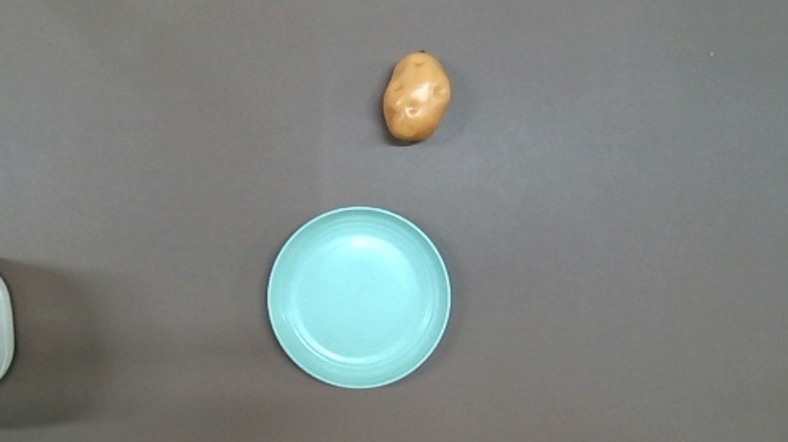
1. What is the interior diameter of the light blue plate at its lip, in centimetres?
approximately 18 centimeters
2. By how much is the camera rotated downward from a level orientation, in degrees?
approximately 86 degrees
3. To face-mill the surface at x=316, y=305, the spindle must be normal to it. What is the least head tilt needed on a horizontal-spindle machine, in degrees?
approximately 89 degrees
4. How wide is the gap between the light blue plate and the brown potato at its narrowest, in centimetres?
approximately 8 centimeters
